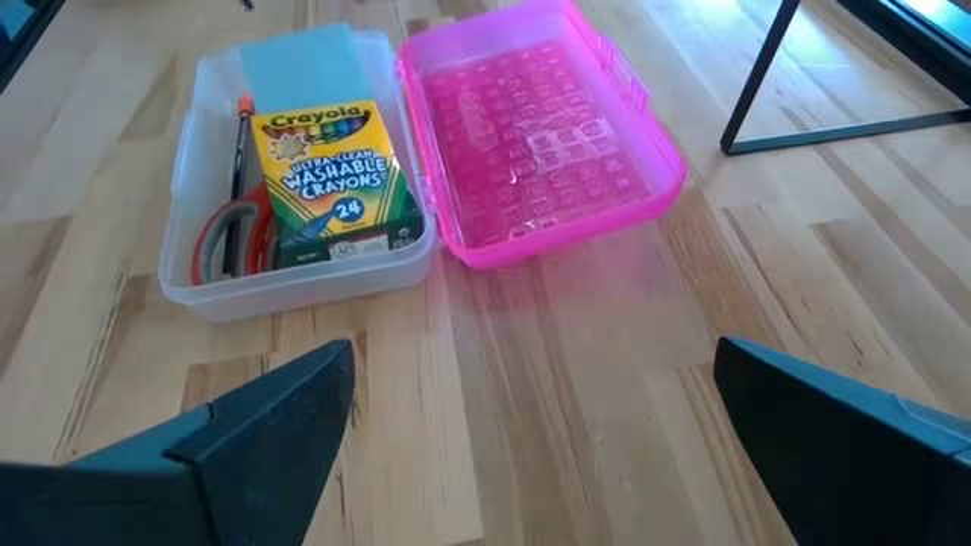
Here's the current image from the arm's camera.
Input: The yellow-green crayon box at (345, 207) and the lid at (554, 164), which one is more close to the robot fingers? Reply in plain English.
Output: Of the yellow-green crayon box at (345, 207) and the lid at (554, 164), the manipulator's fingertips sit nearer to the yellow-green crayon box.
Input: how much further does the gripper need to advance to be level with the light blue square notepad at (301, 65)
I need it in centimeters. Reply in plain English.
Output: The forward offset of the light blue square notepad at (301, 65) from the gripper's fingertips along the tool axis is 23.6 cm.
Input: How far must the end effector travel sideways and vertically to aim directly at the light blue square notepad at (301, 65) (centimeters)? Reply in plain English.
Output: Relative to where the gripper currently aims, the light blue square notepad at (301, 65) lies 13.1 cm to the left and 7.1 cm up.
